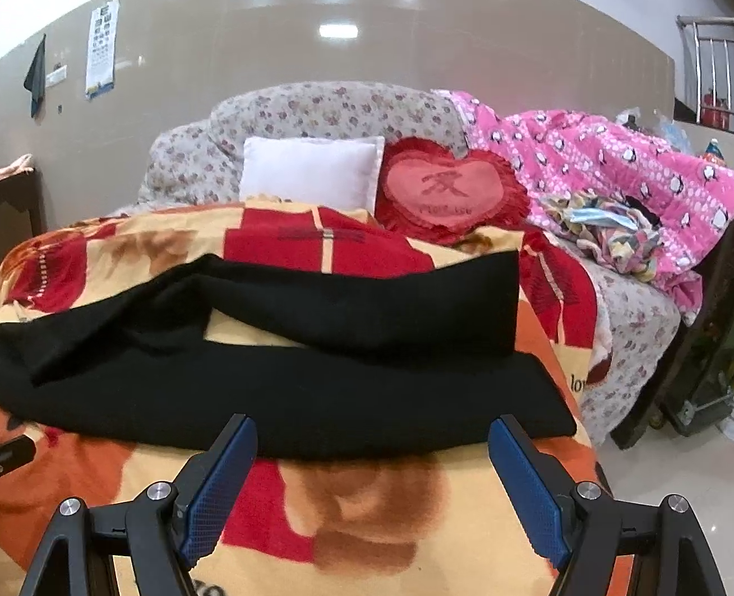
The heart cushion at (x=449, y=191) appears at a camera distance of 86 centimeters.
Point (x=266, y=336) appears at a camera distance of 31 centimeters.
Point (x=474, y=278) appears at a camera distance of 27 centimeters.
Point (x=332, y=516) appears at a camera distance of 16 centimeters.
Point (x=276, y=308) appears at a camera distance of 31 centimeters.
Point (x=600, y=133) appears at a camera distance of 81 centimeters.
